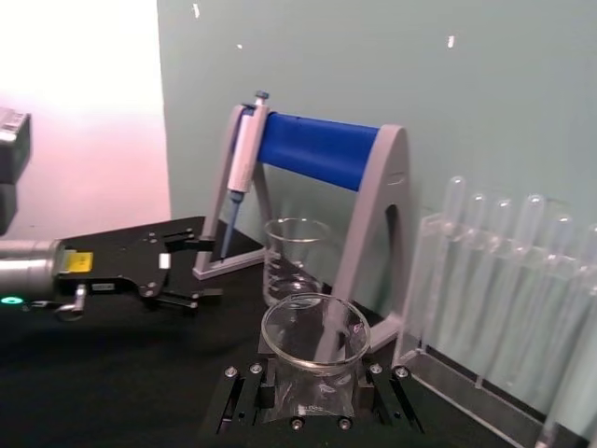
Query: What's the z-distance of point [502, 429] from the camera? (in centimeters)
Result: Approximately 35 cm.
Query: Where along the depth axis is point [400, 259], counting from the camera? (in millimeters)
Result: Approximately 441 mm.
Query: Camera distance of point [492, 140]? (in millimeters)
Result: Approximately 371 mm.
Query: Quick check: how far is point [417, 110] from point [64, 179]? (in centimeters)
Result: Approximately 90 cm.
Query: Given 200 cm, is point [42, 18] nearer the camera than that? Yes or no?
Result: Yes.
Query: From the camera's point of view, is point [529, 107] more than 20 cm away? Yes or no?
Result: Yes.
